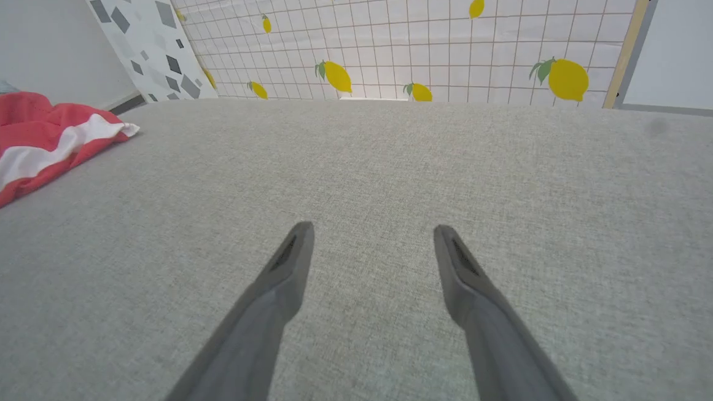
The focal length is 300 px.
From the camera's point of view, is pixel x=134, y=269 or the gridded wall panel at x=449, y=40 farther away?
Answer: gridded wall panel at x=449, y=40
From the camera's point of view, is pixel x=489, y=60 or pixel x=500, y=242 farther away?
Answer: pixel x=489, y=60
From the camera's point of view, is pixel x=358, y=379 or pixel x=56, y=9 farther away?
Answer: pixel x=56, y=9
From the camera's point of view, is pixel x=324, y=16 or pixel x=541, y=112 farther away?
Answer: pixel x=324, y=16
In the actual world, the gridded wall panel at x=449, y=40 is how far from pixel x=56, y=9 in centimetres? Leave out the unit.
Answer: 177.7
